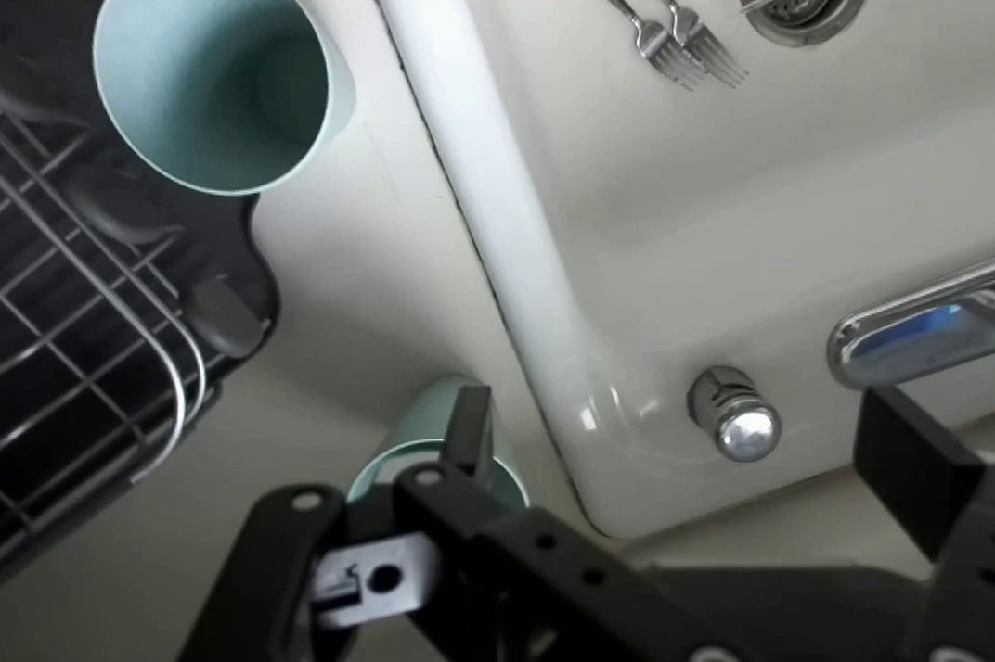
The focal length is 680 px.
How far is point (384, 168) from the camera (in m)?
0.40
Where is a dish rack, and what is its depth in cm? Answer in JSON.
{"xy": [71, 403], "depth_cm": 38.1}
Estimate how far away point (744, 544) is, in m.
0.46
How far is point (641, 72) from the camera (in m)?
0.57
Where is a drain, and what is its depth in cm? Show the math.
Position in the image: (800, 23)
Edge pixels: (750, 20), (852, 20)
Size in pixels = 852 - 750 = 102 px
Actual size ~ 8.7 cm
Distance from the camera = focal length * actual size / size in pixels = 680 * 8.7 / 102 = 58.0 cm
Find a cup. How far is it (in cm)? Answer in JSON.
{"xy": [223, 76], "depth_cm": 34.2}
